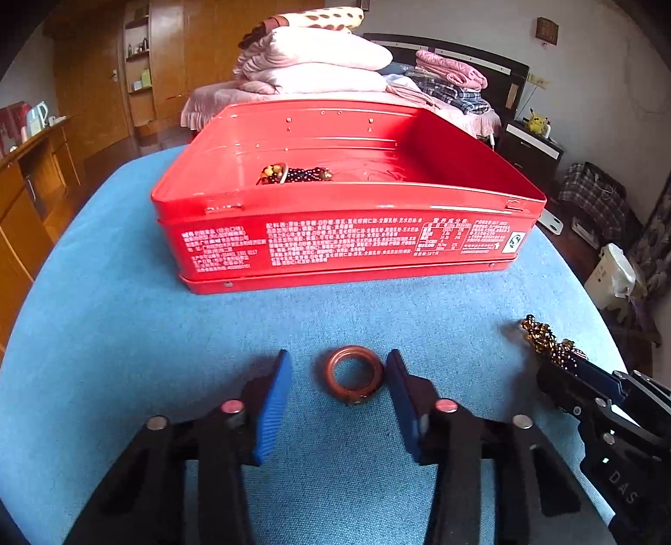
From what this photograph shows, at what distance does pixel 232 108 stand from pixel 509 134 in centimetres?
207.6

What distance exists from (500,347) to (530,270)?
0.328 ft

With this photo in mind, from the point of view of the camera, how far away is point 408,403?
0.256ft

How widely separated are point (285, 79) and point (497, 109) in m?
1.898

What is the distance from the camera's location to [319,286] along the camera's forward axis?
0.159 meters

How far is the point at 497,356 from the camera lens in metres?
0.130

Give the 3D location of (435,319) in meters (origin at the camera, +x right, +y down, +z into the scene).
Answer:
(0.059, 0.027, 0.146)

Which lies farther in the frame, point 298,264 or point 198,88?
point 198,88

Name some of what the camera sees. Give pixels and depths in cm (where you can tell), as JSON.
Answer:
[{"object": "open red tin", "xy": [339, 240], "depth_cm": 13.6}, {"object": "blue tabletop", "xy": [123, 339], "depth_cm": 12.0}, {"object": "brown ring", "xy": [354, 376]}]

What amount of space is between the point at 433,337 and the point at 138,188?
34.6 centimetres

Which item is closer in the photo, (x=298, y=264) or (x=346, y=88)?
(x=298, y=264)

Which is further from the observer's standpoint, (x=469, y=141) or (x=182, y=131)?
(x=182, y=131)

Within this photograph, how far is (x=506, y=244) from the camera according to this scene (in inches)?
6.30

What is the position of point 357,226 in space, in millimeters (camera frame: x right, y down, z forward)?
(11, -23, 131)

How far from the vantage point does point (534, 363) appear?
125 mm

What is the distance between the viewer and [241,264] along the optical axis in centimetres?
13.7

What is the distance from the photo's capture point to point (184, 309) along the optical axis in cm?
14.0

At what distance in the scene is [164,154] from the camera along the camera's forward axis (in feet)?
1.031
